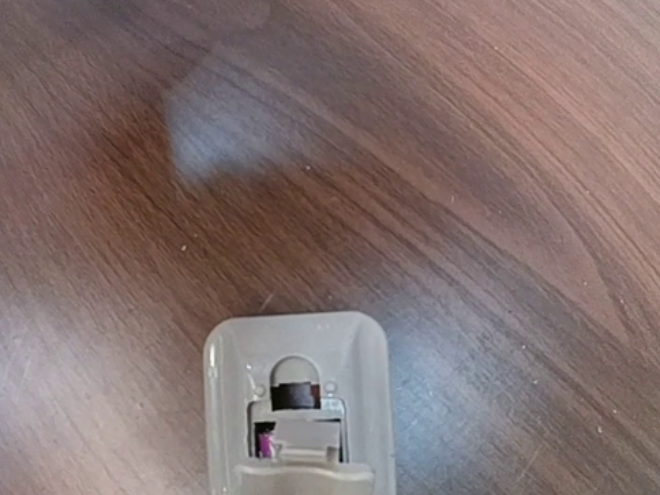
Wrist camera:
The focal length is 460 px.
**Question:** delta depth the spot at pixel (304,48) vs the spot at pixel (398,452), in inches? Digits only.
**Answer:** 1.7

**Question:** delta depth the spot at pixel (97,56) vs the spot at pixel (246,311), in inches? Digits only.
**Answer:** 1.2

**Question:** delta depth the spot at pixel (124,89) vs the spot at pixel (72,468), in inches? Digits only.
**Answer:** 1.7

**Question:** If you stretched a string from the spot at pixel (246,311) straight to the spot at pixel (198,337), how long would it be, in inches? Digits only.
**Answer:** 0.7

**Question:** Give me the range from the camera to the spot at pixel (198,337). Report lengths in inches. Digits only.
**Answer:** 5.2

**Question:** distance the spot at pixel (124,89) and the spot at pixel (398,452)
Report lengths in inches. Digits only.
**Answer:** 6.4

